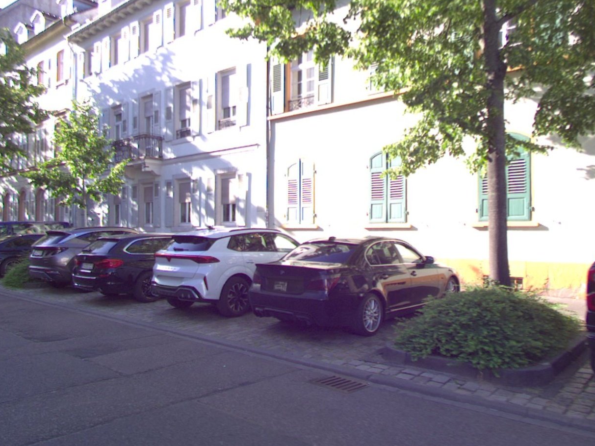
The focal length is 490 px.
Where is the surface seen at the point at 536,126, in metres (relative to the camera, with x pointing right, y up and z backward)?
(3.89, 1.52, -7.97)

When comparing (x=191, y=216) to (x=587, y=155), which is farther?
(x=191, y=216)

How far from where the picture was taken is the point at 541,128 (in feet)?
26.2

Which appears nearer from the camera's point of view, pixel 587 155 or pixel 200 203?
pixel 587 155

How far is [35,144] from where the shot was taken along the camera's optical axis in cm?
2933

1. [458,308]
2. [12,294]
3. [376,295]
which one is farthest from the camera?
[12,294]

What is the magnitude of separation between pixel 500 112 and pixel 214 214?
1304cm

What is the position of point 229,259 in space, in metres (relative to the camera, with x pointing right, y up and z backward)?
(-1.20, -0.63, -8.64)

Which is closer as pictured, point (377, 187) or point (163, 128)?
point (377, 187)

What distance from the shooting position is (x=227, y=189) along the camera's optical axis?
1819 cm

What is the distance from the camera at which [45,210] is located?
2807 cm

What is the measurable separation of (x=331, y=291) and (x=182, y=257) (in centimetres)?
315

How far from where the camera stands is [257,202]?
16.8 m

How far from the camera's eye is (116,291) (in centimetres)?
1003

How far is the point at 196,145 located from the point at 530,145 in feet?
45.0

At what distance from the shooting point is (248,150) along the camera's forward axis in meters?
17.1

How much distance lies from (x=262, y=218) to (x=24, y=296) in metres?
7.53

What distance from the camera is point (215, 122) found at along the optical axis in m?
18.4

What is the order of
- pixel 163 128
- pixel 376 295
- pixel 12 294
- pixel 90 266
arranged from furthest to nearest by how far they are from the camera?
pixel 163 128, pixel 12 294, pixel 90 266, pixel 376 295

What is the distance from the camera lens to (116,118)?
23917mm

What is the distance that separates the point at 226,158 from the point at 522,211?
410 inches

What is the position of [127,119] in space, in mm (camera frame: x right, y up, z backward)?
(-7819, 4636, -22449)

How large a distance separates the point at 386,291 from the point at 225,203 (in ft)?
38.4
